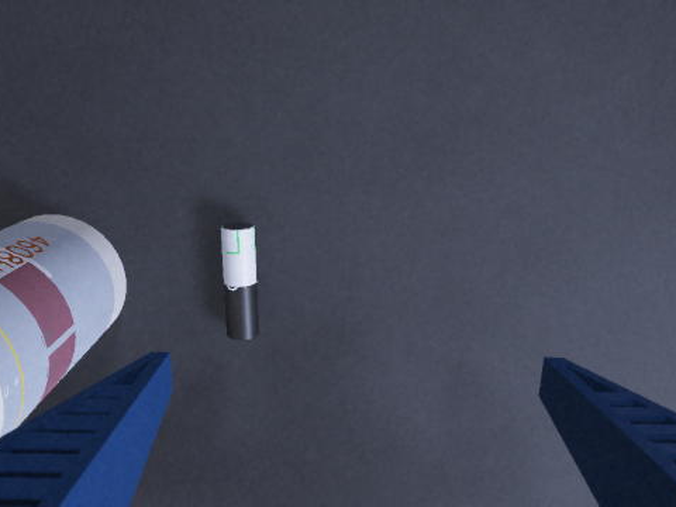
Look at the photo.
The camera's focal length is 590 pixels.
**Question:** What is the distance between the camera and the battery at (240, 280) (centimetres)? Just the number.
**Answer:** 24.7

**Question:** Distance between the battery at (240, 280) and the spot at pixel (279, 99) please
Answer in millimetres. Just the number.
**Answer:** 77

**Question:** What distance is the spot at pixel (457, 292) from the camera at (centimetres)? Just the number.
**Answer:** 26.5

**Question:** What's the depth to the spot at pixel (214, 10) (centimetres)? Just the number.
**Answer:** 23.1

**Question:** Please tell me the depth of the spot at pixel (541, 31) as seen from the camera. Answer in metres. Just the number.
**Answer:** 0.235

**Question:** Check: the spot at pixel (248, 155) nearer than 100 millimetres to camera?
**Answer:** no

